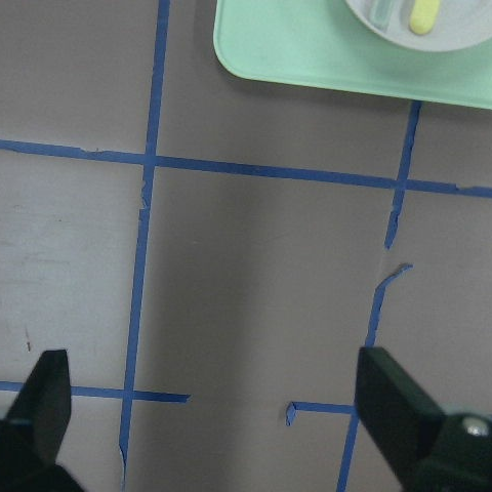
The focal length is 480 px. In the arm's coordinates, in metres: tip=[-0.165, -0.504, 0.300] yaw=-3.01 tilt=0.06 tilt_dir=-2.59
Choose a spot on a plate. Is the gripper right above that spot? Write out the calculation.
Plate: at (466, 23)
Going straight down, the gripper lands at: (178, 228)
Error right in the image: about 0.255 m
Error up in the image: about 0.177 m
Image right, in the arm's axes = (cos(yaw), sin(yaw)) = (cos(-3.01), sin(-3.01)) = (-0.991, -0.131)
Image up, in the arm's axes = (-sin(yaw), cos(yaw)) = (0.131, -0.991)
Move = error right * image right + error up * image up = 0.255 * (-0.991, -0.131) + 0.177 * (0.131, -0.991) = (-0.230, -0.209) m
Goal = tip + move = (-0.165, -0.504) + (-0.230, -0.209) = (-0.395, -0.713) m
Distance to move = sqrt((-0.230)^2 + (-0.209)^2) = 0.311 m
Lined up (within 0.02 m)? 0.311 >= 0.02, so no
